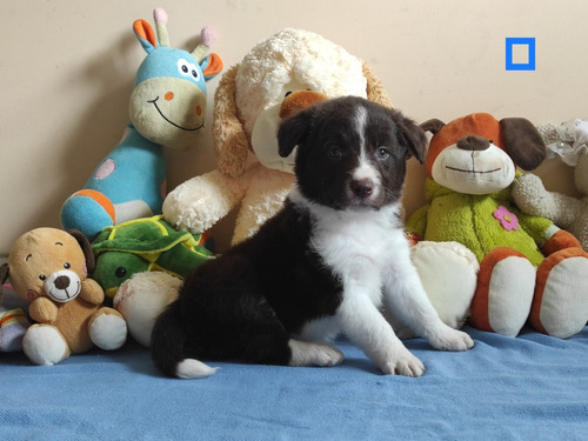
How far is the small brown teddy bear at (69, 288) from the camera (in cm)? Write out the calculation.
Edge pixels: (33, 229), (80, 353)
True size ≈ 13.5 cm
Size in the image = √((80 − 33)² + (353 − 229)²) = 133 px
Focal length ≈ 540 px
Distance from the camera = focal length × true size / size in the image = 540 × 13.5 / 133 = 54.8 cm
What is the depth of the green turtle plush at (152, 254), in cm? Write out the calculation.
Edge pixels: (92, 274), (206, 241)
True size ≈ 13.4 cm
Size in the image = √((206 − 92)² + (274 − 241)²) = 119 px
Distance from the camera = focal length × true size / size in the image = 540 × 13.4 / 119 = 60.8 cm
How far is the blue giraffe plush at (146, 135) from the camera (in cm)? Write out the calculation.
Edge pixels: (164, 10), (78, 230)
True size ≈ 30.2 cm
Size in the image = √((164 − 78)² + (230 − 10)²) = 236 px
Distance from the camera = focal length × true size / size in the image = 540 × 30.2 / 236 = 69.1 cm
